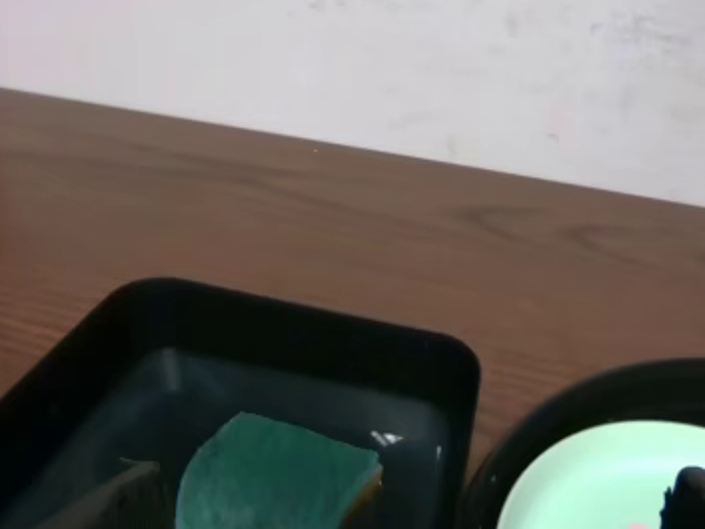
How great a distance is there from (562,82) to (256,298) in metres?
0.345

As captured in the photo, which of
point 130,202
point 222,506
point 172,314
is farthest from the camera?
point 130,202

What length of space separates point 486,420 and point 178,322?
0.170 metres

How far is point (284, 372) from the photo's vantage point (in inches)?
13.81

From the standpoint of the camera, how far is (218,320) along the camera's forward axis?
348 mm

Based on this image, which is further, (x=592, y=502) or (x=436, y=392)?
(x=436, y=392)

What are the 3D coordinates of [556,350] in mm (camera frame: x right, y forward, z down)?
(124, 382, 52)

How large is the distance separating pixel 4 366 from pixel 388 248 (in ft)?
0.802

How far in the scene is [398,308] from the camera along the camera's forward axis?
16.15 inches

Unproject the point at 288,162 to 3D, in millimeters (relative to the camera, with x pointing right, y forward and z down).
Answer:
(-55, 586, -90)

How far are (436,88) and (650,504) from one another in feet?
1.291

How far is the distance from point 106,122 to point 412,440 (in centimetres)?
46.4

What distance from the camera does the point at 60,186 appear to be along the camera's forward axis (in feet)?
1.704

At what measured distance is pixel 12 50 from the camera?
65.8 cm

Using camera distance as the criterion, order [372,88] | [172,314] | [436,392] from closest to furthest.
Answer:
[436,392] < [172,314] < [372,88]

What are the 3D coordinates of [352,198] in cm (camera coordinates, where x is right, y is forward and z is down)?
(0.1, 53.3, -5.3)

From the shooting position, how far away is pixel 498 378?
35.7 cm

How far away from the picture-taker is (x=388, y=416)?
0.327 m

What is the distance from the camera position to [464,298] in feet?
1.385

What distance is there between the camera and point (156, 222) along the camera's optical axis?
1.587 ft

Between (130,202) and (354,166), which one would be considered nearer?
(130,202)

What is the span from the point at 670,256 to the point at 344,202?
260 mm

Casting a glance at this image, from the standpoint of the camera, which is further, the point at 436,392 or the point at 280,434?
the point at 436,392
